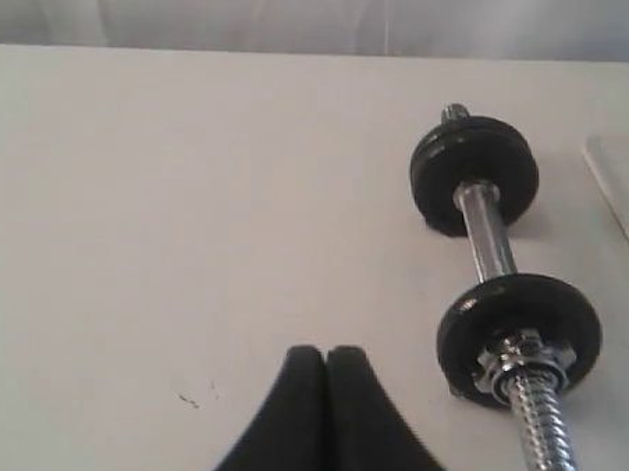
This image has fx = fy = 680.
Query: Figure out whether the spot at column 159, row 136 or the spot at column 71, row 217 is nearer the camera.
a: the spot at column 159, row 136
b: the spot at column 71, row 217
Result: b
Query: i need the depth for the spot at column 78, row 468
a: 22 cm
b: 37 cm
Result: b
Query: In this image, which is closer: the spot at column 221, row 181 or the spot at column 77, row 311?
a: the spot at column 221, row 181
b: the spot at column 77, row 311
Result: b
